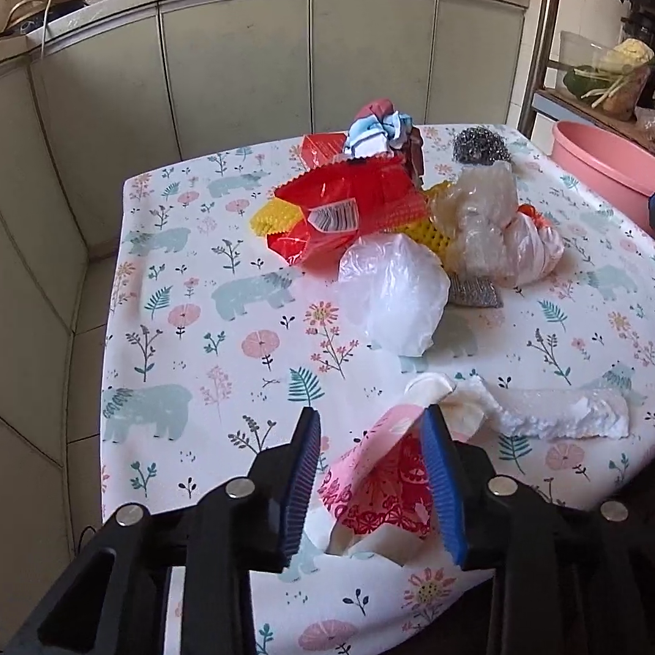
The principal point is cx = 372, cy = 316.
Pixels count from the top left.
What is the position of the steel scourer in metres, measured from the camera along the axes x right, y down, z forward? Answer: (0.120, -0.198, 0.377)
